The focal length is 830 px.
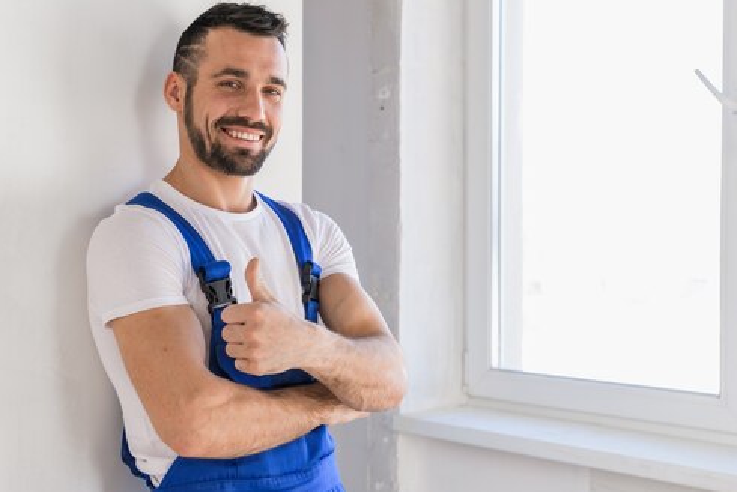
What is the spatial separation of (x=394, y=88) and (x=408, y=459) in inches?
39.5

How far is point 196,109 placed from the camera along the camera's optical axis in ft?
4.53

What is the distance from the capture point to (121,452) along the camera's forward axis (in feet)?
4.63

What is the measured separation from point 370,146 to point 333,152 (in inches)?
7.0

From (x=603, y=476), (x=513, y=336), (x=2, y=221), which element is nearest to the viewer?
(x=2, y=221)

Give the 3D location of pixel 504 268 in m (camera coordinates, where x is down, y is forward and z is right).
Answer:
(0.06, 2.34, 0.38)

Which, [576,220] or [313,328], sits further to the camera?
[576,220]

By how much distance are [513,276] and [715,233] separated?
0.56 meters

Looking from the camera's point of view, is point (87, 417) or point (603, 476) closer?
point (87, 417)

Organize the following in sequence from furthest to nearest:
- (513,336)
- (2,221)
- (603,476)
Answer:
(513,336) > (603,476) > (2,221)

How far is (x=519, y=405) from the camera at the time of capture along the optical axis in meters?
2.27

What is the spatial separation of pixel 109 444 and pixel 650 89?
59.8 inches

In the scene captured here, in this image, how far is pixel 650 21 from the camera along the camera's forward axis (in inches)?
81.8

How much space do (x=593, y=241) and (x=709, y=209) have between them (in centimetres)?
31

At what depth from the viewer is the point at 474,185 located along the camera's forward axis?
7.76 feet

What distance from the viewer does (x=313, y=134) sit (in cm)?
246

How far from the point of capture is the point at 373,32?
2.25 meters

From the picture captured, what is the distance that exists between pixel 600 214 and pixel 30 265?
146cm

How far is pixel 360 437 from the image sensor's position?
2.33 m

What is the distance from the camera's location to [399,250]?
2.20 m

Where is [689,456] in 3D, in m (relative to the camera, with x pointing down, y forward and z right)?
(0.46, 1.85, 0.70)

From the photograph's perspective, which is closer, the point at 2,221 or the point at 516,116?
the point at 2,221

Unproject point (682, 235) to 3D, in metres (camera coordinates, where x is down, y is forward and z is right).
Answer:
(-0.03, 2.04, 0.76)
